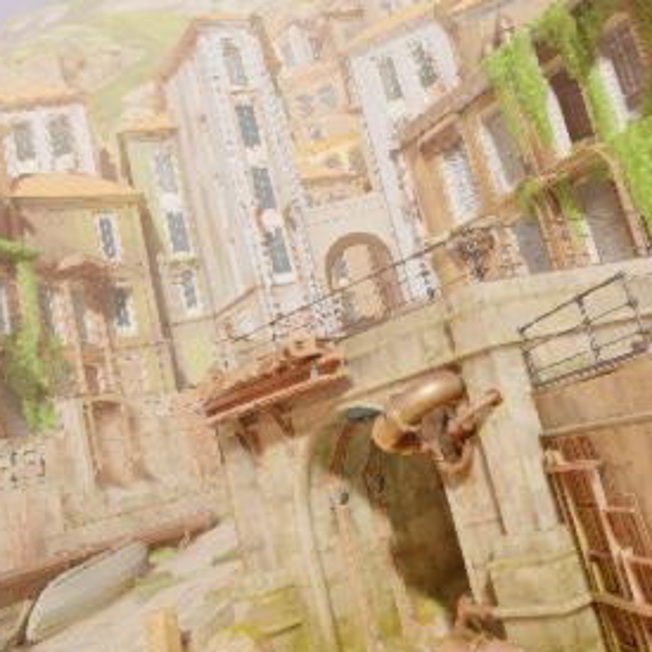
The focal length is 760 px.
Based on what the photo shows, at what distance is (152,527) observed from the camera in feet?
85.3

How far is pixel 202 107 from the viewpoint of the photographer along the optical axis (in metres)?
45.1

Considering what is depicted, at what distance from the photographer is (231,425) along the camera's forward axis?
55.6ft

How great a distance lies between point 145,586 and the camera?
70.1ft

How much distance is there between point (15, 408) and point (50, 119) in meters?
25.7

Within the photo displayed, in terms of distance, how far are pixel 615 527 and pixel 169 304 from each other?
125 feet

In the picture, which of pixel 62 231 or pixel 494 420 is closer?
pixel 494 420

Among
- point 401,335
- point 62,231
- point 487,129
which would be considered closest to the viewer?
point 401,335

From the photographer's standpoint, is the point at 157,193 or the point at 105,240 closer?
the point at 105,240

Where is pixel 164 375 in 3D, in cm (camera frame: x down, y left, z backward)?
(247, 813, -4142)

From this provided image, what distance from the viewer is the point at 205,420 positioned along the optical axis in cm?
1639

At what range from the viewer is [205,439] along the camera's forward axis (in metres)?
35.5

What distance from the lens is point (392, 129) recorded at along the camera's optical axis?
142 feet

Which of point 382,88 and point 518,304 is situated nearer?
point 518,304

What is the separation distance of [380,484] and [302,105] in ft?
185

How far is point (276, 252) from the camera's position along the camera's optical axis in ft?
140

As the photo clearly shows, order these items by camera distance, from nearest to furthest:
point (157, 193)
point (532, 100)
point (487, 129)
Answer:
point (532, 100), point (487, 129), point (157, 193)

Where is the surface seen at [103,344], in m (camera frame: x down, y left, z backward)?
(0.82, 10.99, -40.48)

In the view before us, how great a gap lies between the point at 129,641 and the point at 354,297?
38515mm

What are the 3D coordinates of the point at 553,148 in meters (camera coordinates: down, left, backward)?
(-5.70, -7.32, -23.18)

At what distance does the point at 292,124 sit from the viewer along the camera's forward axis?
67733 millimetres

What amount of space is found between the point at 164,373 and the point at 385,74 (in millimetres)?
21083

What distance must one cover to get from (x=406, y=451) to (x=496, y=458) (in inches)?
93.7
